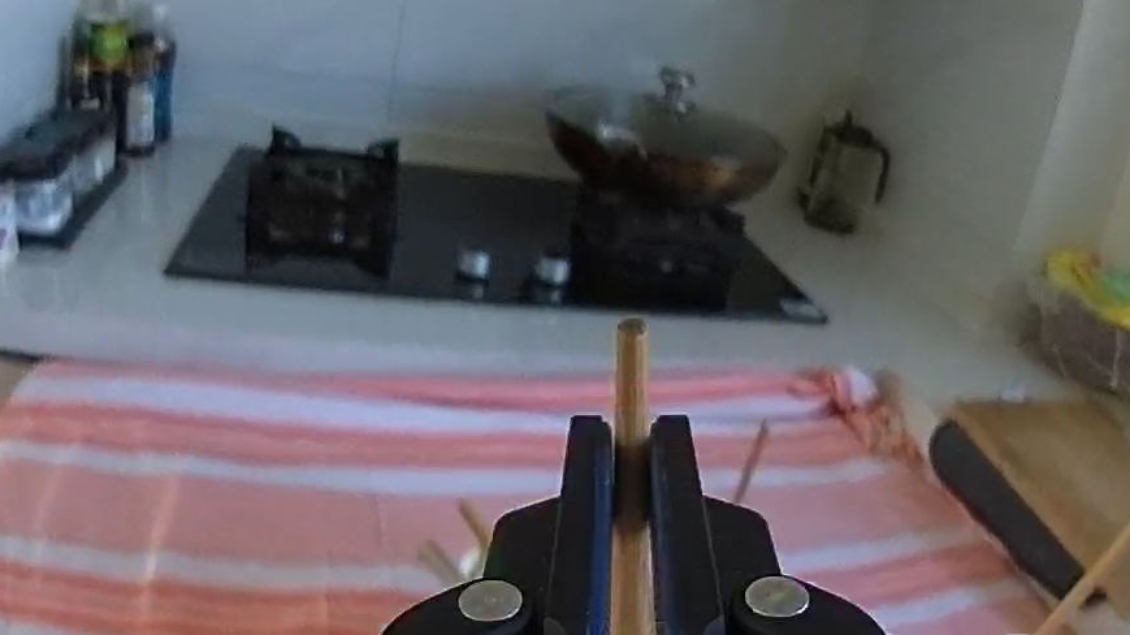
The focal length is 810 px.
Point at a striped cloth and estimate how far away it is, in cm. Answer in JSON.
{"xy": [147, 522], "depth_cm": 48.4}
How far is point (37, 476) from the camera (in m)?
0.483
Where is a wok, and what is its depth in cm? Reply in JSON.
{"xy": [682, 146], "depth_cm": 92.5}
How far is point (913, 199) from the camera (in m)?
1.186
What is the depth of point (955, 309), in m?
1.070
